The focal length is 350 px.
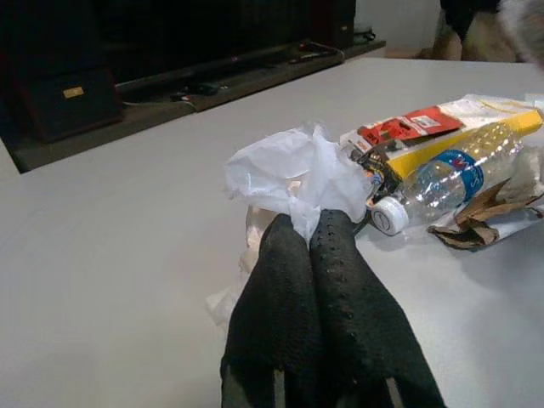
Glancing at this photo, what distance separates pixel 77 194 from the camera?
1.386ft

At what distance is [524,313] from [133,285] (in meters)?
0.274

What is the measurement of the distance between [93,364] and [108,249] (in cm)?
12.5

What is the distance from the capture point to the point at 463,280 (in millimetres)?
246

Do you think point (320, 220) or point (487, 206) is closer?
point (320, 220)

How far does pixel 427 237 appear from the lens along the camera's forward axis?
288 millimetres

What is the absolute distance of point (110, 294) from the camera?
0.265 meters

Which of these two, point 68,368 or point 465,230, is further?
point 465,230

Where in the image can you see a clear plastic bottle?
(443, 175)

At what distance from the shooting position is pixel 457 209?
0.274m

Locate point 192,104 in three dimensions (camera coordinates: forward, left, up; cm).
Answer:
(113.2, 27.1, 32.9)

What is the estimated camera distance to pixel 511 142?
0.985 feet

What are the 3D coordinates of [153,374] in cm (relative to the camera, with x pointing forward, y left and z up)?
(20.4, 7.2, -10.0)

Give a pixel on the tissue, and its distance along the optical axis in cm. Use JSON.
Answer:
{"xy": [294, 175], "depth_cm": 9.9}

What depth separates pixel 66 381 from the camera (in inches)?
8.11

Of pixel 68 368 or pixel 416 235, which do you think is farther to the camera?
pixel 416 235

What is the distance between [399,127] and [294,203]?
0.299m

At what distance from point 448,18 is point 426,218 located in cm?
107.9

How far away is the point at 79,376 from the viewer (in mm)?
207
